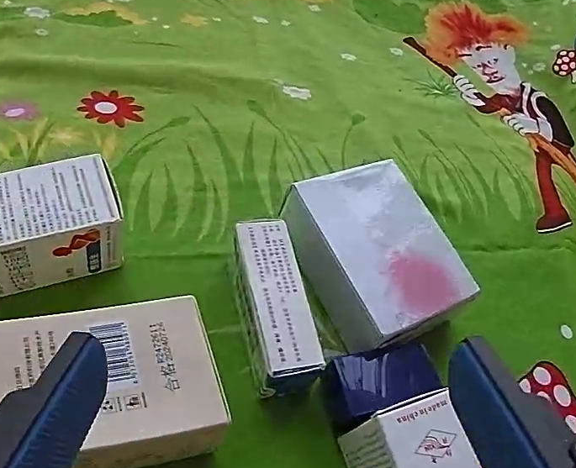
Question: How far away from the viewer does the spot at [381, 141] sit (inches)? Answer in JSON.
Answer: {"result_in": 13.3}

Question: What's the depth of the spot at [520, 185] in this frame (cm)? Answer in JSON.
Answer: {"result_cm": 35.5}

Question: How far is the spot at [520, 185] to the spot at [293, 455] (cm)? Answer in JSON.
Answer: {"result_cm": 25.7}

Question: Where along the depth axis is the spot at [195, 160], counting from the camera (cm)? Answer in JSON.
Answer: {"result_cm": 29.1}

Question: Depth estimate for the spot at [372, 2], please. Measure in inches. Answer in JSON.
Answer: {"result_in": 17.3}

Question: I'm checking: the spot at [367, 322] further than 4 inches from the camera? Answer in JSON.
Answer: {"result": true}

